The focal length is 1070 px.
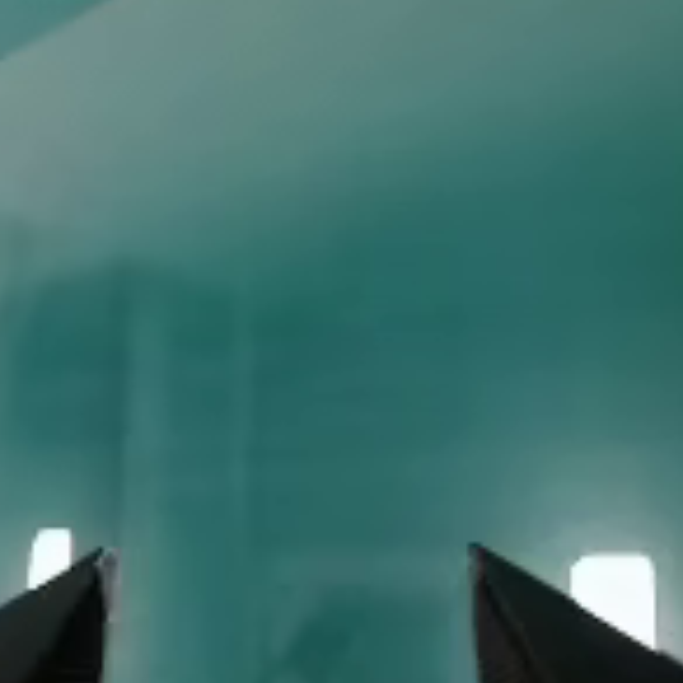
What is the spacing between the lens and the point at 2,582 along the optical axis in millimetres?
624

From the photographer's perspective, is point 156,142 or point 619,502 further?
point 156,142

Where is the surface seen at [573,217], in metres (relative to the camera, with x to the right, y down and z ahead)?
(0.096, -0.051, 0.466)

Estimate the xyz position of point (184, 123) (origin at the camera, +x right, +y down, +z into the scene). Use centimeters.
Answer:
(-8.8, -12.2, 60.6)

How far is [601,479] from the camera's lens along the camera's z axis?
0.436m

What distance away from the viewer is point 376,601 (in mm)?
480

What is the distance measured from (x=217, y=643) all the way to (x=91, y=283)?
0.229 m

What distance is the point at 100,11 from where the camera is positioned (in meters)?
0.671

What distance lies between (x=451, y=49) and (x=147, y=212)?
0.195m

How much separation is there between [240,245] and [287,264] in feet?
0.110

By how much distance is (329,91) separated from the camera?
1.808ft

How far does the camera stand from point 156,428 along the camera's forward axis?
0.576 meters

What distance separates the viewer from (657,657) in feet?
0.425

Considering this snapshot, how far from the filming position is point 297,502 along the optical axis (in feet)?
1.689

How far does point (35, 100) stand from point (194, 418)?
0.266m

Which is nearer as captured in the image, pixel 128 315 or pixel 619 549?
pixel 619 549

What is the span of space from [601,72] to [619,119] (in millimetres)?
24

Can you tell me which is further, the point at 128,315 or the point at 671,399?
the point at 128,315

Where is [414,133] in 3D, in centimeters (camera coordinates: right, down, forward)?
(3.3, -9.7, 51.9)

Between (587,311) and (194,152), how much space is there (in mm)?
249

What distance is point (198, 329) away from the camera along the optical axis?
1.876 ft
